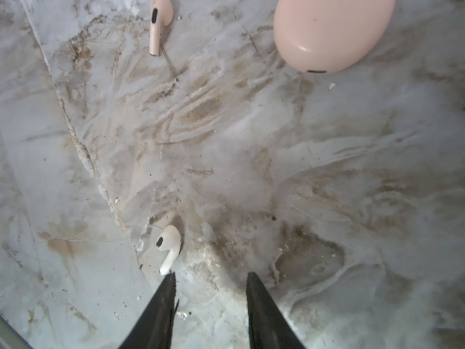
Q1. Which side of the image centre has room free of the pink earbud @ (158, 24), right or left?
A1. Right.

Q2. Discarding the one that sits lower in the picture, which of the white earbud @ (169, 247) or the pink earbud @ (158, 24) is kept?
A2. The pink earbud.

Q3. Sorting detections by x descending, would the pink earbud @ (158, 24) come before or after an object sitting exactly at the image centre?
A3. After.

Q4. Which has less clearance from the photo's top edge, the white earbud @ (169, 247) or the pink earbud @ (158, 24)?
A4. The pink earbud.

